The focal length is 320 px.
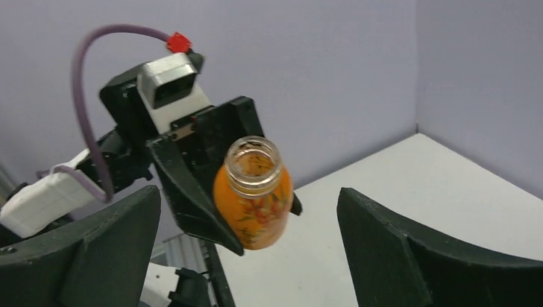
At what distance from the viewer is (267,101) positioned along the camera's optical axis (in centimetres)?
78.6

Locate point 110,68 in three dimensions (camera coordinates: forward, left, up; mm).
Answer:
(620, 319, 169)

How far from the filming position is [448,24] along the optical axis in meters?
0.762

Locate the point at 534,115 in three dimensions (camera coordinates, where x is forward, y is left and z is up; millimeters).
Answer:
(674, -530, 78)

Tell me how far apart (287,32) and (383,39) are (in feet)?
0.882

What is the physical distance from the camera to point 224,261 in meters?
0.779

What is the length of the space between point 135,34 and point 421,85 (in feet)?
2.484

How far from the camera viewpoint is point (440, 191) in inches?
31.87

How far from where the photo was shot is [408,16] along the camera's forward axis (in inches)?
32.49

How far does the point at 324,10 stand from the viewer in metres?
0.734

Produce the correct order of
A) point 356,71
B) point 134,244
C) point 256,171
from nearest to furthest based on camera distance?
1. point 134,244
2. point 256,171
3. point 356,71

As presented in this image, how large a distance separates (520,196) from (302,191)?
0.504 metres

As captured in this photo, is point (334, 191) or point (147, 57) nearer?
point (147, 57)

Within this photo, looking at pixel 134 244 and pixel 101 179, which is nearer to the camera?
pixel 134 244

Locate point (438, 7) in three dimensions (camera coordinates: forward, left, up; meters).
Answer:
(0.767, -0.388, 0.340)

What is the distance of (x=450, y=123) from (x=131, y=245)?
3.112 feet

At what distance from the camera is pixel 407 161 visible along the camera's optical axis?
0.926 metres

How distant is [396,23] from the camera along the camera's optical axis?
822 millimetres

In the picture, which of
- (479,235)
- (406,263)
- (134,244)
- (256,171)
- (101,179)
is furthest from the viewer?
(479,235)

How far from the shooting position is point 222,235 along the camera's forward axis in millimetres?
265

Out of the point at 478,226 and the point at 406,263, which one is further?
the point at 478,226

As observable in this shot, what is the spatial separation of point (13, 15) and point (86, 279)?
2.135 feet

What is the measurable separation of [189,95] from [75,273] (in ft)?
0.792
